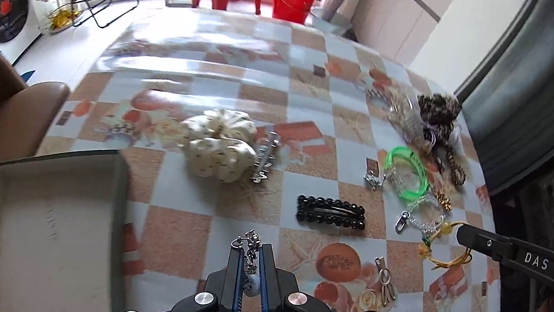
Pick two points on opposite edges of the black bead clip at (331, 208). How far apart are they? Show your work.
Actual size ≈ 2.9 cm
Endpoints: (329, 225), (333, 198)
Size in pixels = sqrt((333 - 329)^2 + (225 - 198)^2) = 27 px
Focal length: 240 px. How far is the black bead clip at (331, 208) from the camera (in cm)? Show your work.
Distance = focal length * actual size / size in pixels = 240 * 2.9 / 27 = 25.8 cm
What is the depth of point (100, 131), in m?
0.252
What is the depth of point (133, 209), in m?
0.223
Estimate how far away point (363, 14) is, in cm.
121.0
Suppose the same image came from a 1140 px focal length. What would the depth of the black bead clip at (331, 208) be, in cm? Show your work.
Distance = focal length * actual size / size in pixels = 1140 * 2.9 / 27 = 122.4 cm
